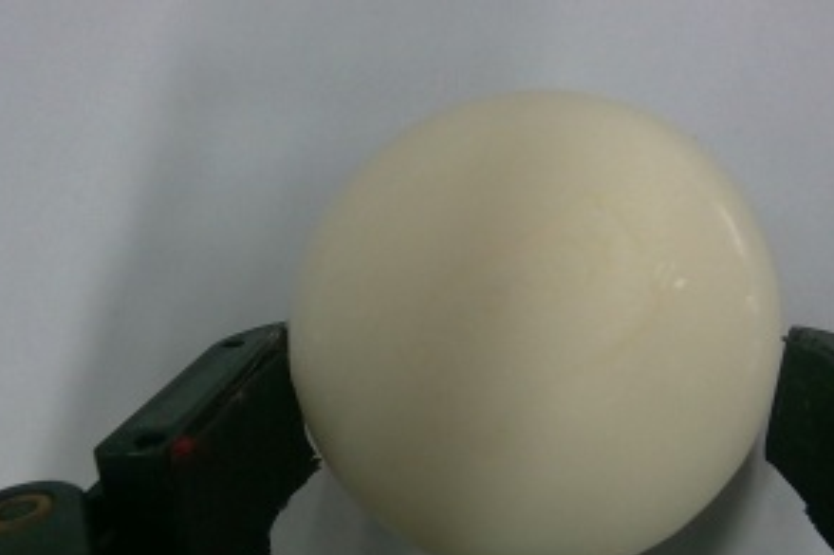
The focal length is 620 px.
the soap bar distance from lens:
3 inches.
